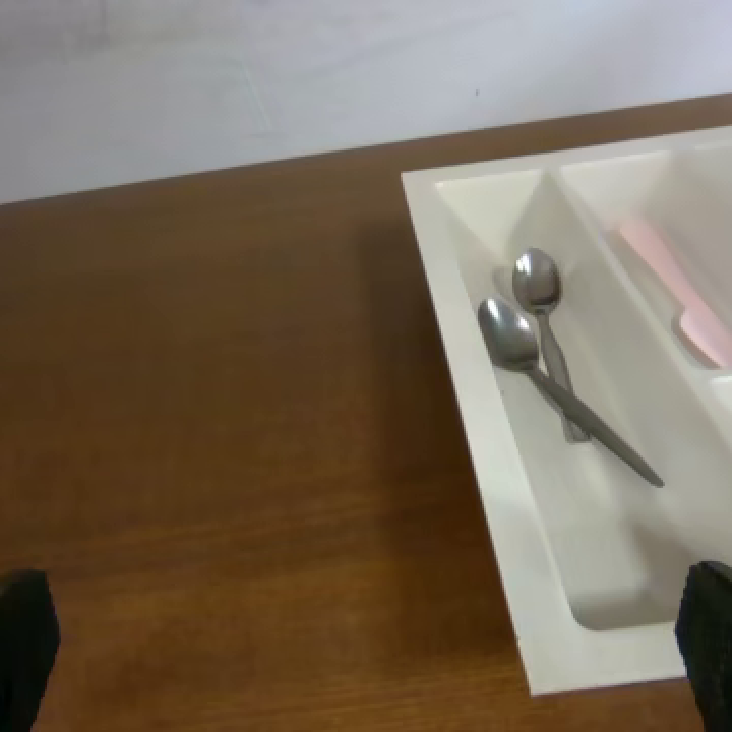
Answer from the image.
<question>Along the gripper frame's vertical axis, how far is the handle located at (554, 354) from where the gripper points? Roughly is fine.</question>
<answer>7 cm down</answer>
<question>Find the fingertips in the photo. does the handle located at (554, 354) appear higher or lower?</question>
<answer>Higher</answer>
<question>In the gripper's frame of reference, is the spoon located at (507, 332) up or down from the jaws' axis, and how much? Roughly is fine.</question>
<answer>6 cm down</answer>
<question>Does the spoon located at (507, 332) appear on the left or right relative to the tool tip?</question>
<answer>Right</answer>
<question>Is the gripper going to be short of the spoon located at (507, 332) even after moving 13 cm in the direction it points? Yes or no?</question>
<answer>Yes</answer>
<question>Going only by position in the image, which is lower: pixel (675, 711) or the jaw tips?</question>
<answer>Pixel (675, 711)</answer>
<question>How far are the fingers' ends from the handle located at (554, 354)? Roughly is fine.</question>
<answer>27 cm</answer>
